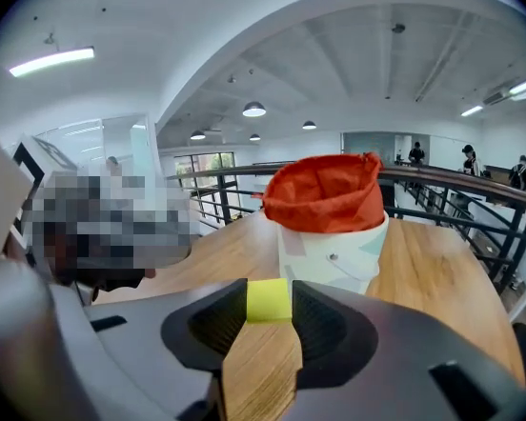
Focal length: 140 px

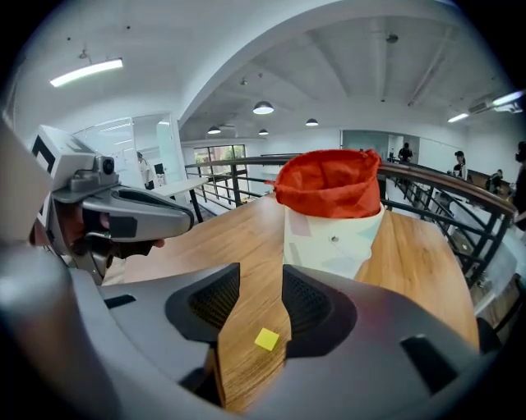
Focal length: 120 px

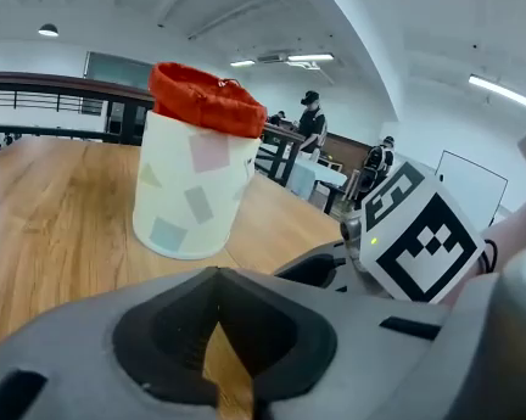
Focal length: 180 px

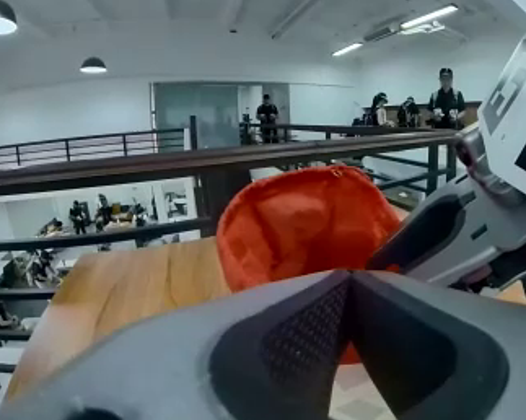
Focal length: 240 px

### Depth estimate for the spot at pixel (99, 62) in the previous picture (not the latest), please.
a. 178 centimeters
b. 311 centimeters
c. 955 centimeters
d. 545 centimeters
b. 311 centimeters

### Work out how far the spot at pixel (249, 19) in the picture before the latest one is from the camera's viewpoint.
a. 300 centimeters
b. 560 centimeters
a. 300 centimeters

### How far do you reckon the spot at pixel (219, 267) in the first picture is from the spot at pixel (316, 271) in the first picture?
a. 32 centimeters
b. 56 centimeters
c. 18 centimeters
a. 32 centimeters

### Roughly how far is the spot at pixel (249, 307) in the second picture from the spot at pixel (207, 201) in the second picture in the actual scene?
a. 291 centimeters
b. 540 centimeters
a. 291 centimeters

